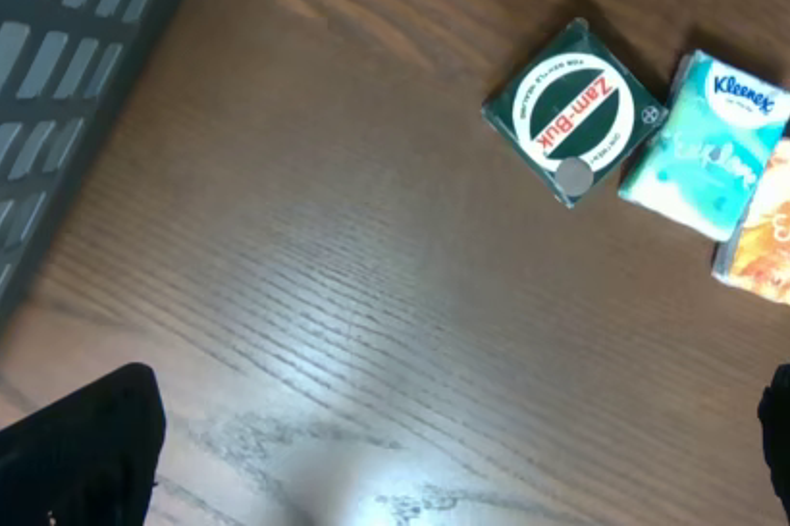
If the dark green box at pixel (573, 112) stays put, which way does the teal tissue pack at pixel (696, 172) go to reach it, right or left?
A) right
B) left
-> B) left
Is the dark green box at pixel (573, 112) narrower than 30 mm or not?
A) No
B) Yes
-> A) No
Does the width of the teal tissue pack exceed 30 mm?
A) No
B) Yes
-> B) Yes
